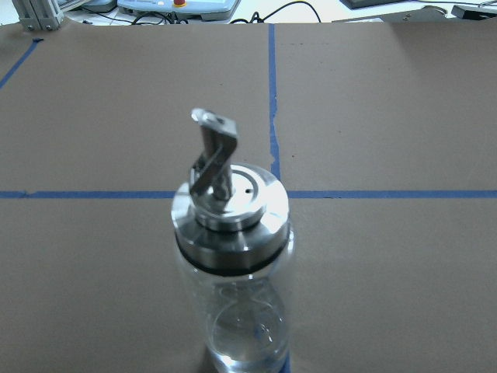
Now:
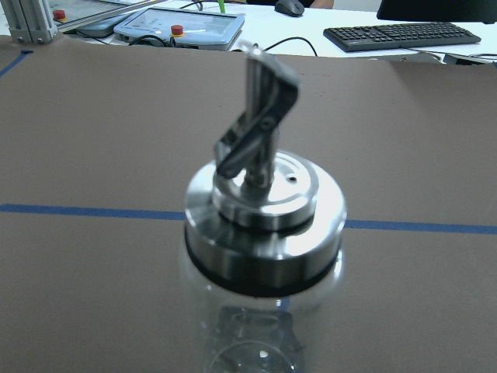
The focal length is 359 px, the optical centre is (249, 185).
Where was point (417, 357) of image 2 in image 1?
[388, 308]
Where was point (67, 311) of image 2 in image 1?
[99, 280]
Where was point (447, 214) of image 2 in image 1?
[430, 180]
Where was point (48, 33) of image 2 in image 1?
[55, 20]
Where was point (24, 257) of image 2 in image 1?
[60, 237]
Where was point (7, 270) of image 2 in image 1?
[47, 249]
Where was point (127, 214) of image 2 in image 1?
[142, 195]
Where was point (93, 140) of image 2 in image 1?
[107, 127]
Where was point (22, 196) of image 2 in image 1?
[51, 184]
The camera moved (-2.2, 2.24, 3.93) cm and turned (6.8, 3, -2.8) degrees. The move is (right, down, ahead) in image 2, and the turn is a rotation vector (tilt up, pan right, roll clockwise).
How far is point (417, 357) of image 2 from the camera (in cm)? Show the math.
In image 1: (388, 308)
Lens distortion: small
With the camera's turn undone = (388, 308) rotated by (-6.8, -3, 2.8) degrees = (366, 362)
Shift in x = 366 − 417 = -51 px
Pixels from centre = 366 − 249 = 117 px
Depth = (focal length × move right − pixels from centre × move ahead) ÷ shift = (359 × (-2.2) − 117 × 3.93) ÷ (-51) = (-789.8 − 459.81) ÷ (-51) = -1249.61 ÷ (-51) = 24.5 cm
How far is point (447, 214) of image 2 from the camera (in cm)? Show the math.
In image 1: (430, 180)
Lens distortion: small
With the camera's turn undone = (430, 180) rotated by (-6.8, -3, 2.8) degrees = (407, 231)
Shift in x = 407 − 447 = -40 px
Pixels from centre = 407 − 249 = 158 px
Depth = (focal length × move right − pixels from centre × move ahead) ÷ shift = (359 × (-2.2) − 158 × 3.93) ÷ (-40) = (-789.8 − 620.94) ÷ (-40) = -1410.74 ÷ (-40) = 35.3 cm
